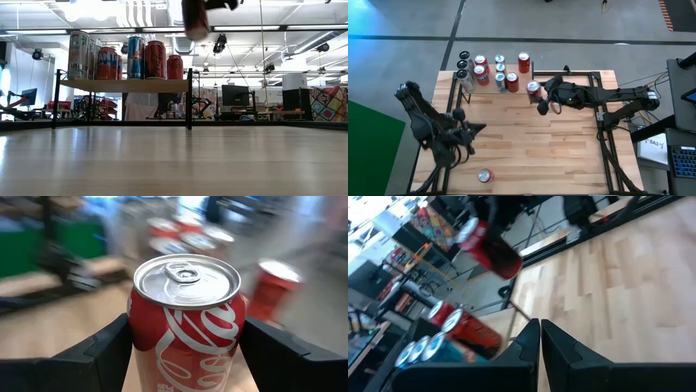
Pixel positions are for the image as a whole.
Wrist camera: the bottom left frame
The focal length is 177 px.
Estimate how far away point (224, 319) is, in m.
0.08
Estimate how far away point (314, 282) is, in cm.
217.3
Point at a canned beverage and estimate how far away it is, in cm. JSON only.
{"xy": [185, 321], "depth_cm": 7.7}
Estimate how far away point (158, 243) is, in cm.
37.3
